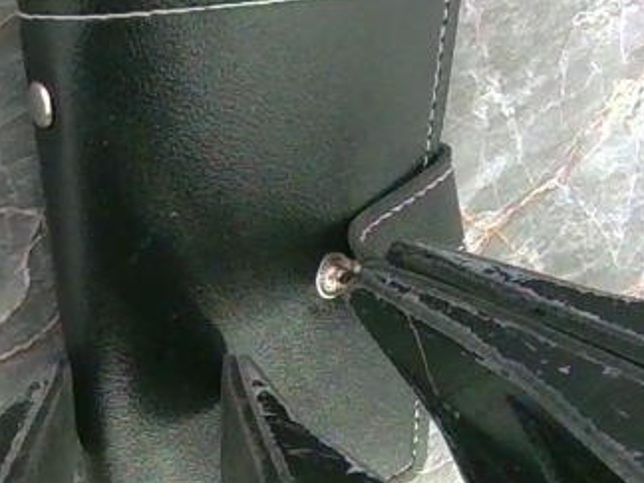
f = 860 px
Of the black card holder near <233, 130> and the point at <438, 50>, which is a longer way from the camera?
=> The point at <438, 50>
